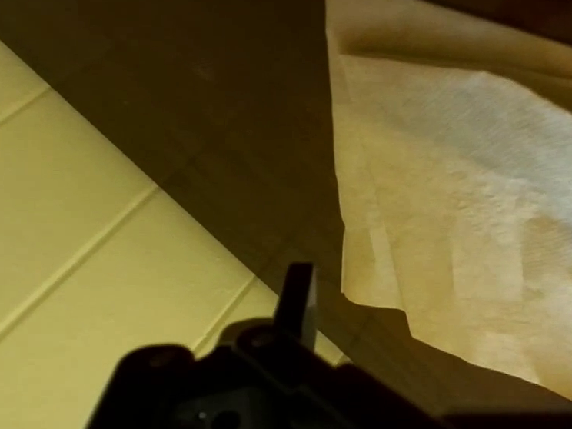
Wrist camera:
Estimate the camera's range to the white paper at pixel <484, 189>. A rough figure will do. Reply in plain English. The image puts the white paper at pixel <484, 189> at a depth of 0.18 m.
What's the depth of the spot at pixel <167, 362> in this frame? A rough figure will do. Reply in plain English. The distance between the lens and the spot at pixel <167, 362> is 0.11 m.
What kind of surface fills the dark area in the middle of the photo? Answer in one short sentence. It is a flat, dark brown surface with faint lines across it.
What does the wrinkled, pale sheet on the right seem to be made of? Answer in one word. Paper
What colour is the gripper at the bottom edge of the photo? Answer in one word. Black
What's the distance from my viewpoint to the spot at pixel <104, 255>? A rough figure will do. Reply in plain English. The range from the camera to the spot at pixel <104, 255> is 0.34 m.
